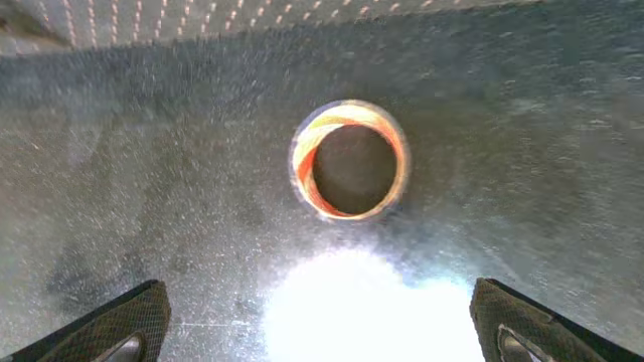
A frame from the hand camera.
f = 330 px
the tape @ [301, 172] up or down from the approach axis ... down
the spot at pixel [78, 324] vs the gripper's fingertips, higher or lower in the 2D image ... lower
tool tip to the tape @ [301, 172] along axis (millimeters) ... 158
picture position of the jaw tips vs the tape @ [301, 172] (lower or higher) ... lower
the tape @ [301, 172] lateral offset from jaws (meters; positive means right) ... -0.018
